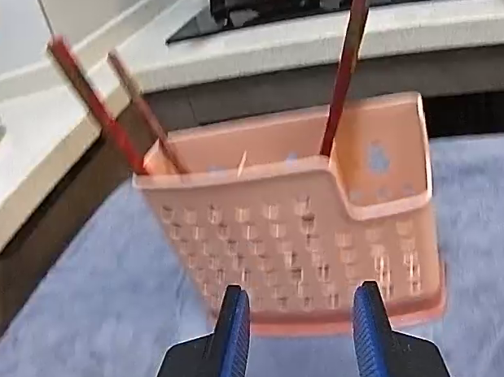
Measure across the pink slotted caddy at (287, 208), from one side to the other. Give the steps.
Physical span ~ 16.0 cm
Opposite edges: (274, 115), (306, 333)
Span in the image = sqrt((306 - 274)**2 + (333 - 115)**2) = 220 px
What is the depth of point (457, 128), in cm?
77.4
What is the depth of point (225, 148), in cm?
35.4
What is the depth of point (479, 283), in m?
0.35
